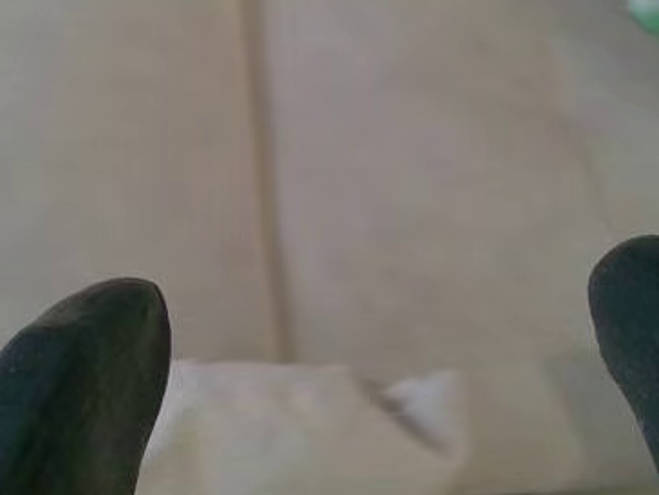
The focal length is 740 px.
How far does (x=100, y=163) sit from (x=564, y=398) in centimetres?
37.2

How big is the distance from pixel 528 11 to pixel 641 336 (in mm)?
782

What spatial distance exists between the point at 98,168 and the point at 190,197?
64 millimetres

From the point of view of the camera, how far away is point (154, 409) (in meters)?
0.102

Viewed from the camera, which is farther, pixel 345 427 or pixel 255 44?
pixel 255 44

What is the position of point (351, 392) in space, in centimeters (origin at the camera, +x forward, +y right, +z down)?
(34.8, 1.0, 6.8)

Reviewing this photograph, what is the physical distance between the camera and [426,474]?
1.140ft

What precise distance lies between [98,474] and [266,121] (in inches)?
20.59

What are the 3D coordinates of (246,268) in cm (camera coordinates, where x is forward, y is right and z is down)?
(49.6, -5.6, 1.4)

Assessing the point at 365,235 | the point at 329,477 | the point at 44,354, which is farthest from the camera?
the point at 365,235

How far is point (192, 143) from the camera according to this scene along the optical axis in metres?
0.532

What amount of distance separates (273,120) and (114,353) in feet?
1.701

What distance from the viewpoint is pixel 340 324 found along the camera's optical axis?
50.1 centimetres

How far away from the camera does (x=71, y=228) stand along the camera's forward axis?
1.489 feet

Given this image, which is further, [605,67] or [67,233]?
[605,67]

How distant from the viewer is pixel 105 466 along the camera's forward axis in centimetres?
7.9

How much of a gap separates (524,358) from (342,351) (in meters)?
0.139

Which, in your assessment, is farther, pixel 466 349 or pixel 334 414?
pixel 466 349

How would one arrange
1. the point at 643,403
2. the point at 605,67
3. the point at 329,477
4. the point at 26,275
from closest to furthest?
the point at 643,403
the point at 329,477
the point at 26,275
the point at 605,67

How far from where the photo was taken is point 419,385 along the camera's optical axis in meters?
0.374

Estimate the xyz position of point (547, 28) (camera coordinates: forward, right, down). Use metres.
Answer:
(0.800, 0.240, -0.241)

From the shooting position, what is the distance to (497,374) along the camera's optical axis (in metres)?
0.522

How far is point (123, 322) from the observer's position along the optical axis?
0.087 meters
